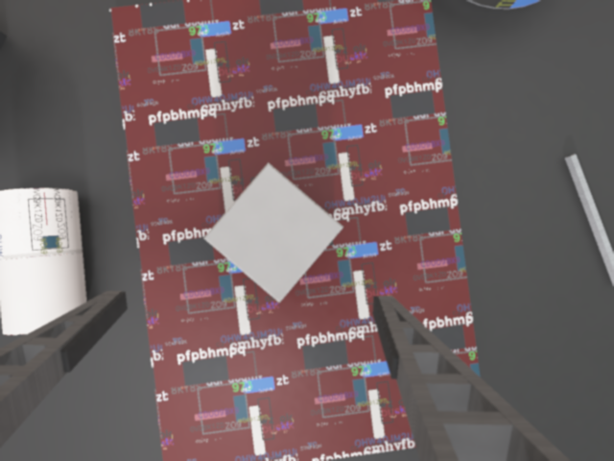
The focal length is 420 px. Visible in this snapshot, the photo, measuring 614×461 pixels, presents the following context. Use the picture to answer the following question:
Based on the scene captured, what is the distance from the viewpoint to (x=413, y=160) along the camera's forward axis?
0.204 meters

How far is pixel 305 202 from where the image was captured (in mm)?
163

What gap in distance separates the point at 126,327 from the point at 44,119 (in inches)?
4.40

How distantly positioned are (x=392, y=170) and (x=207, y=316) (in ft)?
0.372

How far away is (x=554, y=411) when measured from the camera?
213 mm

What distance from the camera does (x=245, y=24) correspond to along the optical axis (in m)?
0.203

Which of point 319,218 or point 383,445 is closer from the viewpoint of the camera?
point 319,218

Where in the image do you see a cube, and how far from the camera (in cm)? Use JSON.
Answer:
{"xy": [273, 232], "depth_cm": 16.3}

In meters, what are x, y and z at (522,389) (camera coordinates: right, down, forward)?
(0.110, 0.081, 0.213)

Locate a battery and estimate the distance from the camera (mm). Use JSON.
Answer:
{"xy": [39, 257], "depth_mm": 177}

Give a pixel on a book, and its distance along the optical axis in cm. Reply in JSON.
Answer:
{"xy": [348, 153], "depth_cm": 20.3}

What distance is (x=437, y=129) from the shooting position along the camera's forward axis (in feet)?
0.671

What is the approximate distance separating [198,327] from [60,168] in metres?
0.105

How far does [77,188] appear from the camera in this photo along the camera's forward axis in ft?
0.686

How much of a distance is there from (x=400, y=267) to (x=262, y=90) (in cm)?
10.8

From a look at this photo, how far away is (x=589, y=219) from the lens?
0.213m

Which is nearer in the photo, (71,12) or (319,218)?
(319,218)

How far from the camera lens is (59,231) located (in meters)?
0.184

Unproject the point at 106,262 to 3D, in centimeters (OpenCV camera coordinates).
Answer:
(-10.0, 1.6, 20.9)

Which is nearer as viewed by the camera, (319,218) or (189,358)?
(319,218)
